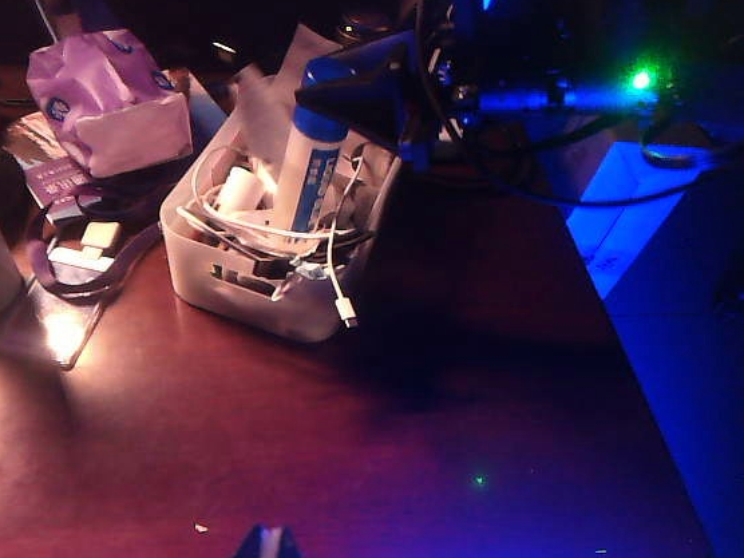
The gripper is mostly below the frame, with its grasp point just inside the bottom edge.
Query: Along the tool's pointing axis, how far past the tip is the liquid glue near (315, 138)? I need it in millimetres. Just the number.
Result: 325
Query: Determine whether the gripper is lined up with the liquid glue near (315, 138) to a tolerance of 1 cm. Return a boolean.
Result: false
